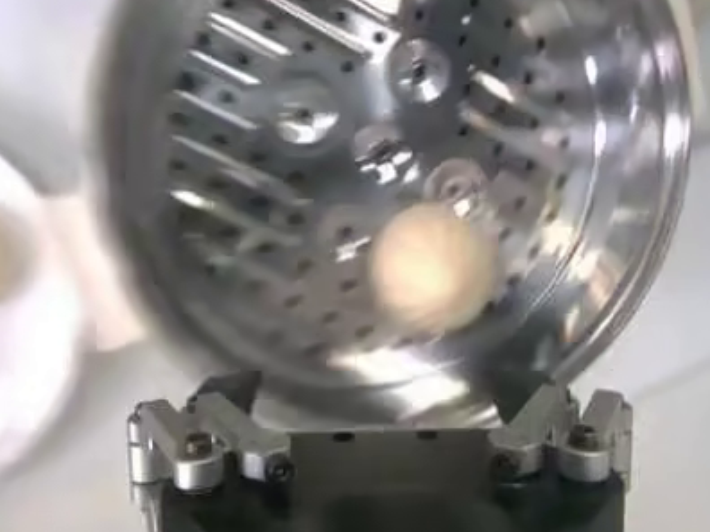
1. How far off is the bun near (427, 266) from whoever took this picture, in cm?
Estimated at 33.6 centimetres.
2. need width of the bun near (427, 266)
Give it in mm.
Just about 76 millimetres.
